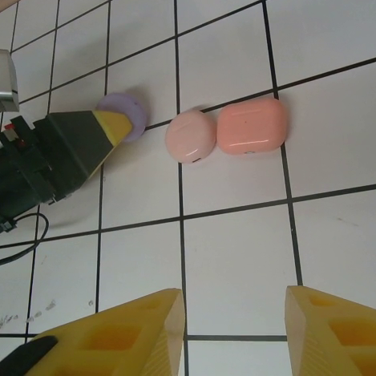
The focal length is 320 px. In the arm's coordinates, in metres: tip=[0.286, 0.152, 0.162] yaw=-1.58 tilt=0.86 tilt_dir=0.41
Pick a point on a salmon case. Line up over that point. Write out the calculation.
Salmon case: pixel (251, 126)
Spot straight below the gripper: (324, 291)
Offset right in the image ≈ -0.040 m
Offset up in the image ≈ 0.128 m
Image right, in the arm's axes = (cos(yaw), sin(yaw)) = (cos(-1.58), sin(-1.58)) = (-0.009, -1.000)
Image up, in the arm's axes = (-sin(yaw), cos(yaw)) = (1.000, -0.009)
Move = offset right · image right + offset up · image up = -0.040 · (-0.009, -1.000) + 0.128 · (1.000, -0.009) = (0.128, 0.039) m
New position = tip + move = (0.286, 0.152) + (0.128, 0.039) = (0.414, 0.191) m
Length of the move = √(0.128² + 0.039²) = 0.134 m
Lined up before moving (within 0.02 m)? 0.134 ≥ 0.02, so no
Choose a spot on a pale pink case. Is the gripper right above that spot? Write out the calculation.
Pale pink case: pixel (191, 135)
Spot straight below the gripper: (324, 291)
Offset right in the image ≈ -0.097 m
Offset up in the image ≈ 0.131 m
Image right, in the arm's axes = (cos(yaw), sin(yaw)) = (cos(-1.58), sin(-1.58)) = (-0.009, -1.000)
Image up, in the arm's axes = (-sin(yaw), cos(yaw)) = (1.000, -0.009)
Move = offset right · image right + offset up · image up = -0.097 · (-0.009, -1.000) + 0.131 · (1.000, -0.009) = (0.132, 0.096) m
New position = tip + move = (0.286, 0.152) + (0.132, 0.096) = (0.418, 0.248) m
Length of the move = √(0.132² + 0.096²) = 0.163 m
Lined up (within 0.02 m)? 0.163 ≥ 0.02, so no
